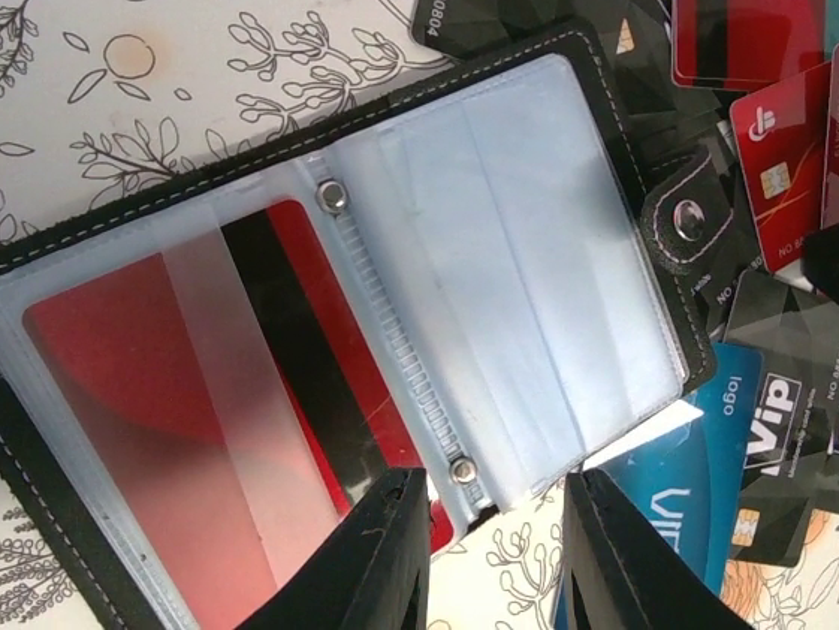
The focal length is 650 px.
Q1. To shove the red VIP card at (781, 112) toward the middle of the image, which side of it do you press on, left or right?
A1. right

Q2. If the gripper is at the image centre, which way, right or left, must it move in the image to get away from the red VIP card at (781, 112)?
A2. left

